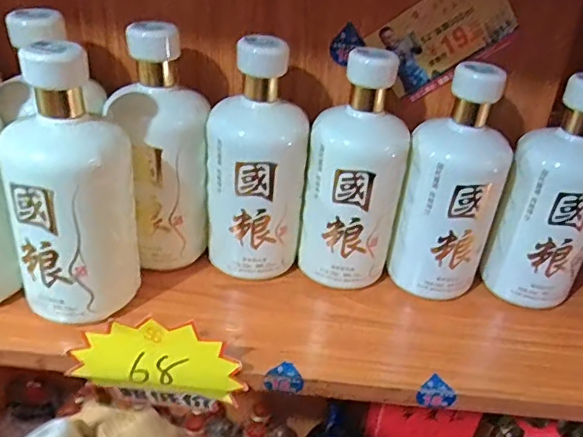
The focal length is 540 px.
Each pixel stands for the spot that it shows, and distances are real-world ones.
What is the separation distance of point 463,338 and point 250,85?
10.31 inches

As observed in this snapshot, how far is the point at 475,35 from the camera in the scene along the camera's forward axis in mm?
427

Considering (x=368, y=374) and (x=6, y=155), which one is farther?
(x=368, y=374)

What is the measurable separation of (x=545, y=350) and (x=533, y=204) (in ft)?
0.393

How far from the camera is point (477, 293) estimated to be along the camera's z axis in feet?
1.584

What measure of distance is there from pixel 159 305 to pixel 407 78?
27.4cm

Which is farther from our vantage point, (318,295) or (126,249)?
(318,295)

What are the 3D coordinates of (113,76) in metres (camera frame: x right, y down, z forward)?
(-0.151, -0.121, 0.472)

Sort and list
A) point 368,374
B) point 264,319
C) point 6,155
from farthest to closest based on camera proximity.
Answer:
1. point 264,319
2. point 368,374
3. point 6,155

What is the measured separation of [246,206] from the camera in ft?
1.420

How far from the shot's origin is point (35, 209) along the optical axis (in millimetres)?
360

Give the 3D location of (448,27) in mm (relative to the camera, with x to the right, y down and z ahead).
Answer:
(125, -153, 425)

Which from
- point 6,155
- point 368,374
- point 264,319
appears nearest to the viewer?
point 6,155

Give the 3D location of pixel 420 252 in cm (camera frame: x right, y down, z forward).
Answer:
(10.8, 2.8, 44.7)

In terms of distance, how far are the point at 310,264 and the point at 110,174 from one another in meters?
0.183

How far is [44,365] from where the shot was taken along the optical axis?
40.1 centimetres

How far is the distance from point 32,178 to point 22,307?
0.124 m

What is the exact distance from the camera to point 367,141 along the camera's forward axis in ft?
1.363

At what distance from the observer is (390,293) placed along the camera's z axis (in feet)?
1.556

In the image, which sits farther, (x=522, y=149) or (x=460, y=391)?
(x=522, y=149)

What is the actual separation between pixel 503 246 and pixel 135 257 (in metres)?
0.305

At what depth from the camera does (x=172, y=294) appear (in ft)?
1.488

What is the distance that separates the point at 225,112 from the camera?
1.370 ft
